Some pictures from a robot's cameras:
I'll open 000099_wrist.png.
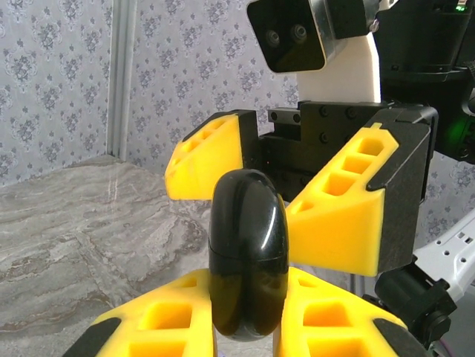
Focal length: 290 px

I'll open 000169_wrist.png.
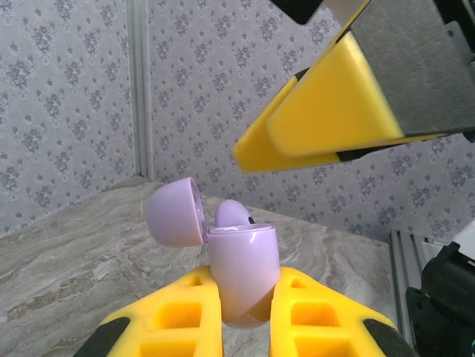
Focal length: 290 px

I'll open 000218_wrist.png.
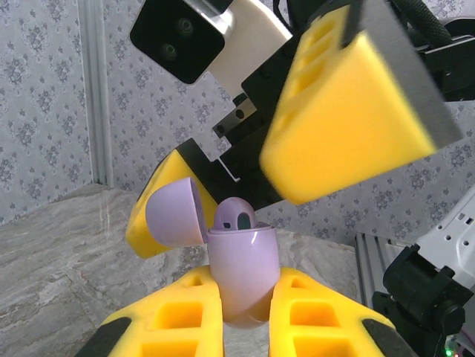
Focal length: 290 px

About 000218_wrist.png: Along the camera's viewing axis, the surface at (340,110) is 6.3 cm out.
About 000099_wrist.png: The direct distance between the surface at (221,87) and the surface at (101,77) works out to 32.6 cm.
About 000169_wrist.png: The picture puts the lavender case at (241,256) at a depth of 7.4 cm.
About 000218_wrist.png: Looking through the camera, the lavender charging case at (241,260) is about 7.7 cm away.
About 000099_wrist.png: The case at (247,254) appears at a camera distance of 6.8 cm.
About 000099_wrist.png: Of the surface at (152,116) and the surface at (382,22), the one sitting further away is the surface at (152,116).
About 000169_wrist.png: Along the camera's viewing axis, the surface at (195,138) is 86.2 cm out.
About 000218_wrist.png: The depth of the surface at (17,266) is 49.0 cm.
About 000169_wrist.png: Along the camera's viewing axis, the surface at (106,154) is 80.6 cm out.
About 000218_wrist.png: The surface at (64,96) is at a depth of 71.4 cm.
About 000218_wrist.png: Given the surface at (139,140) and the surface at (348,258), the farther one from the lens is the surface at (139,140).
